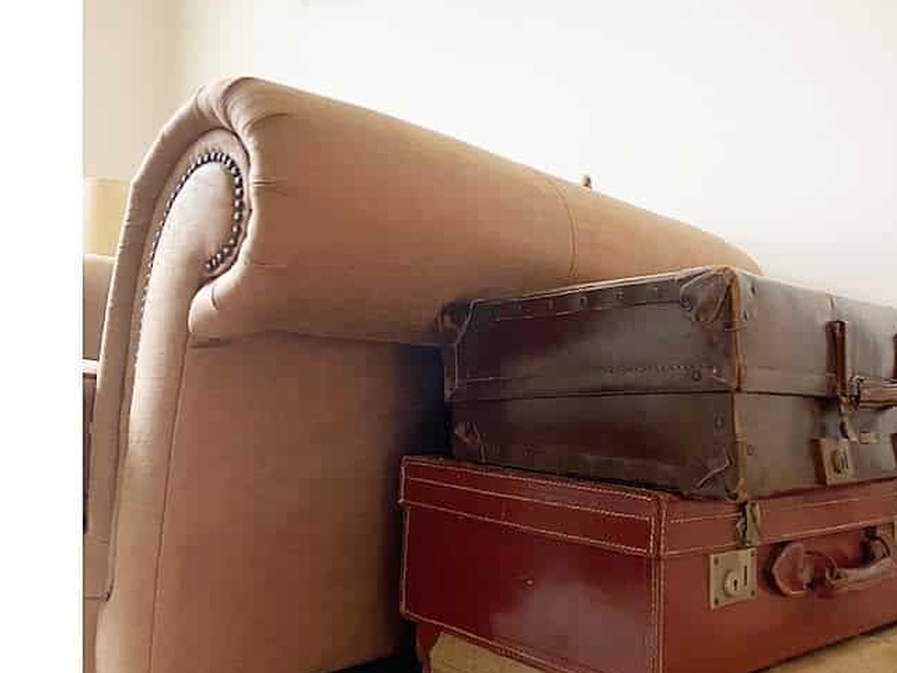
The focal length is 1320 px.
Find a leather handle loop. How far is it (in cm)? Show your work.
Pixel: (827, 572)
Edge pixels: (770, 575), (896, 565)
Apparent size = √((896 - 770)² + (575 - 565)²) = 126 px
True size ≈ 12.1 cm
Depth = focal length × true size / apparent size = 1320 × 12.1 / 126 = 126.8 cm
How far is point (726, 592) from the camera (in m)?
1.17
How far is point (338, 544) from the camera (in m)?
1.38
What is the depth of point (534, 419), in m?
1.28
